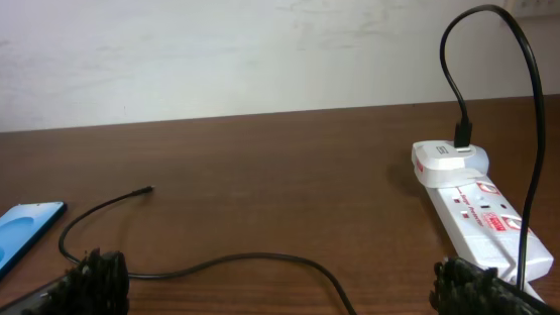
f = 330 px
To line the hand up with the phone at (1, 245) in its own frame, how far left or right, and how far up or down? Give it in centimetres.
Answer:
Left by 31.6 centimetres / down by 17.3 centimetres
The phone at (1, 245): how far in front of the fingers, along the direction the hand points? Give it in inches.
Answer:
8.2 inches
